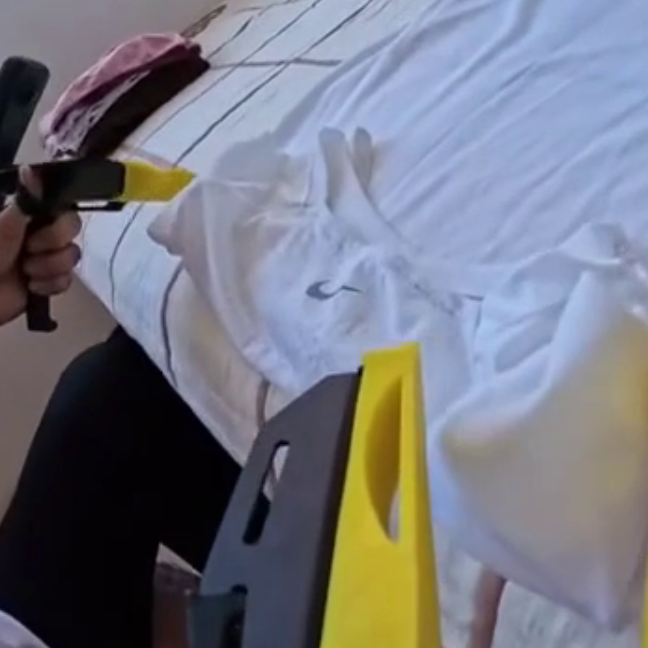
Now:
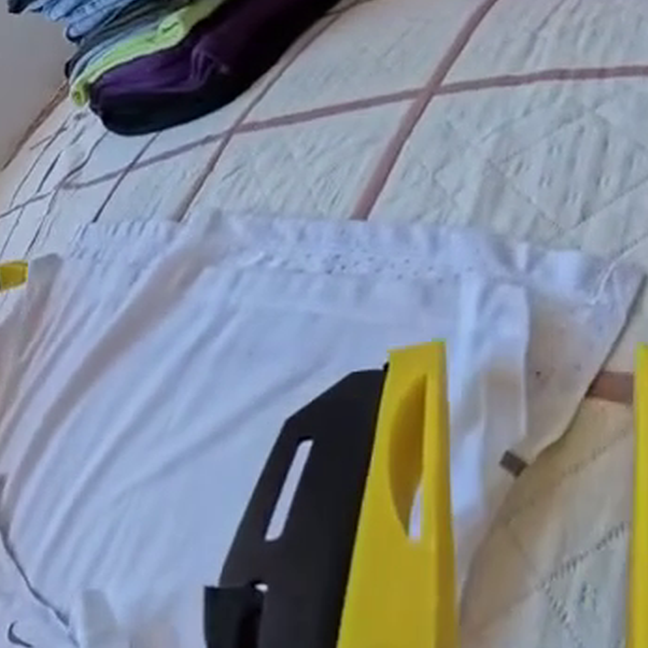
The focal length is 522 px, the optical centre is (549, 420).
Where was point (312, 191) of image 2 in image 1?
out of view
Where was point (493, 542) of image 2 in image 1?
out of view
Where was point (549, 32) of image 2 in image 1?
out of view
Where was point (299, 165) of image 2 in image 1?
out of view
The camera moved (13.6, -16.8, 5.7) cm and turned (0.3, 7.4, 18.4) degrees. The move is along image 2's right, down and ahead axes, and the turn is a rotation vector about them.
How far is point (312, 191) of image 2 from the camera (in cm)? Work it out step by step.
Same point in image 1: out of view, so can't triangulate
Depth ≈ 24.8 cm
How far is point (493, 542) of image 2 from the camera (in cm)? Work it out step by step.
Same point in image 1: out of view, so can't triangulate
Depth ≈ 15.6 cm
